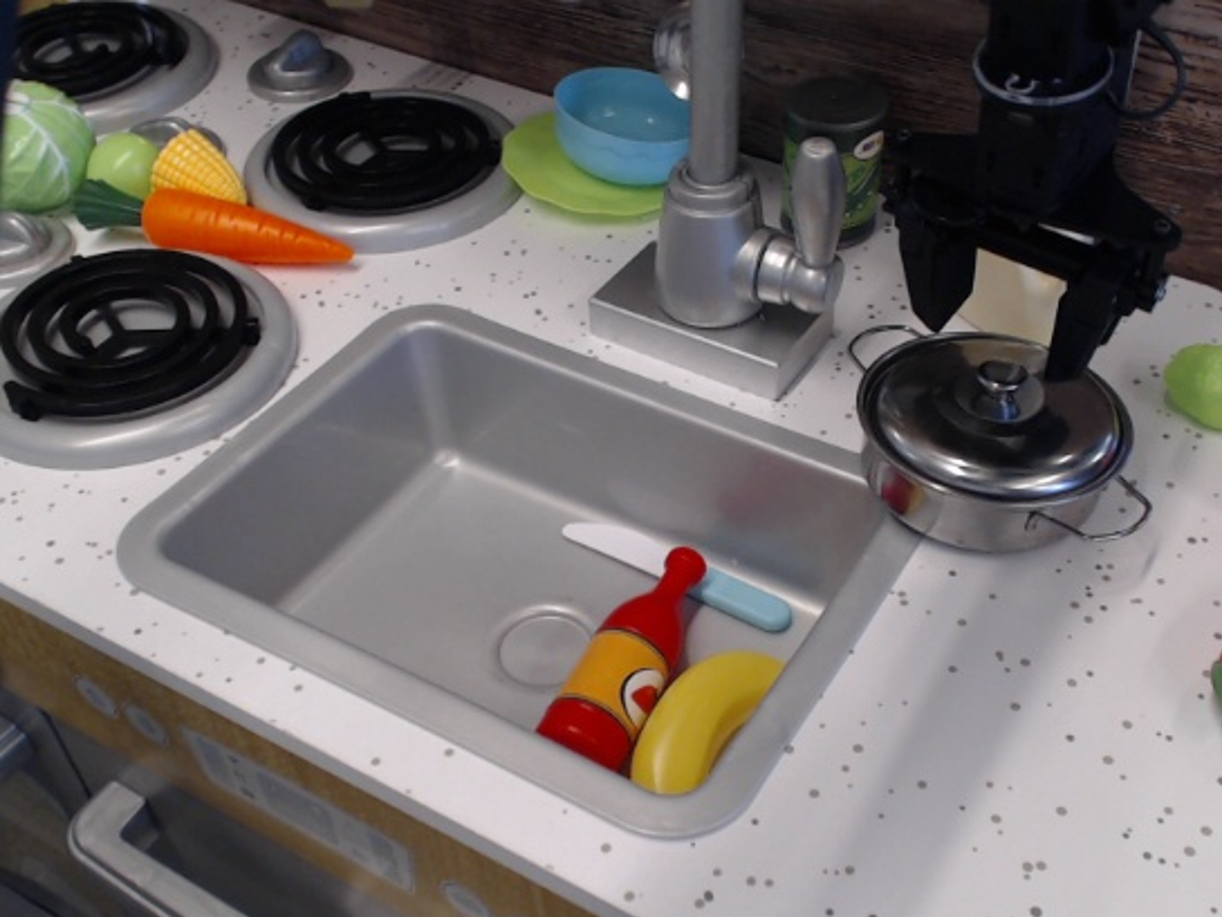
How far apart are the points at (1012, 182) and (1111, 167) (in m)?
0.038
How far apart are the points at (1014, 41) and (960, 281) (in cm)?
11.6
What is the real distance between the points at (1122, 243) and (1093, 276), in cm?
1.5
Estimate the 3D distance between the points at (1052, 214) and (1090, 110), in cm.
3.2
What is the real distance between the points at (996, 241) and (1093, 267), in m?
0.037
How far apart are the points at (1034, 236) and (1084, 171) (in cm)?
2.7
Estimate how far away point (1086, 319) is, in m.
0.443
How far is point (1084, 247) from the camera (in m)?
0.445
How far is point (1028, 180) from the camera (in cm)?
42.3
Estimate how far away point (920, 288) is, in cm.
48.2
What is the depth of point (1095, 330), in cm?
44.4
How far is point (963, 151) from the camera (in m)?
0.452
